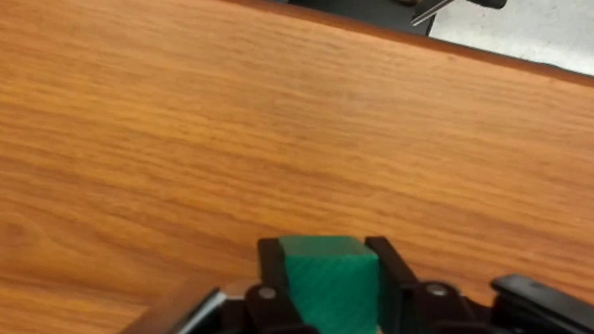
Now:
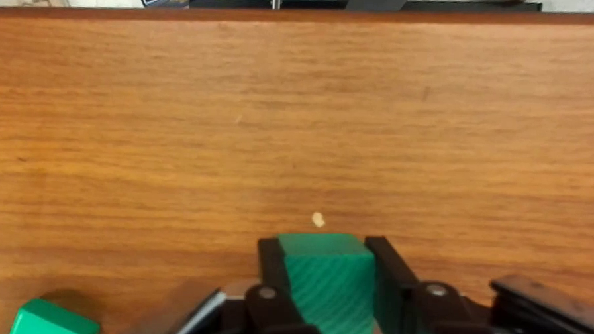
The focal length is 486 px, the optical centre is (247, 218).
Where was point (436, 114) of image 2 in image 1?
[85, 42]
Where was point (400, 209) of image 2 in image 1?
[50, 121]
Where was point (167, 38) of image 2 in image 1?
out of view
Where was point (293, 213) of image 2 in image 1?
out of view
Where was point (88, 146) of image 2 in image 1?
out of view
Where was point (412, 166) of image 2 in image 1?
[63, 84]
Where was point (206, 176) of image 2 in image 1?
out of view
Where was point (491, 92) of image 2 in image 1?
[132, 32]
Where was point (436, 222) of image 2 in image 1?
[79, 138]
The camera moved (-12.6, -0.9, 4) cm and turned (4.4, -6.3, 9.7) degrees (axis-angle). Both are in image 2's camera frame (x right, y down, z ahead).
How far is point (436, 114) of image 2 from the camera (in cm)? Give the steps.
Same point in image 1: (85, 42)
Lens distortion: small
With the camera's turn undone = (85, 42) rotated by (-4.4, 6.3, -9.7) degrees = (123, 111)
Shift in x = 123 - 436 = -313 px
Pixels from centre = 123 - 247 = -124 px
Depth = (focal length * move right - pixels from centre * move ahead) / shift = (486 * (-12.6) - (-124) * 4) / (-313) = (-6123.6 - (-496)) / (-313) = -5627.6 / (-313) = 18.0 cm
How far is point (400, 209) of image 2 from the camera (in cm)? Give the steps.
Same point in image 1: (50, 121)
Lens distortion: small
With the camera's turn undone = (50, 121) rotated by (-4.4, 6.3, -9.7) degrees = (102, 190)
Shift in x = 102 - 400 = -298 px
Pixels from centre = 102 - 247 = -145 px
Depth = (focal length * move right - pixels from centre * move ahead) / shift = (486 * (-12.6) - (-145) * 4) / (-298) = (-6123.6 - (-580)) / (-298) = -5543.6 / (-298) = 18.6 cm
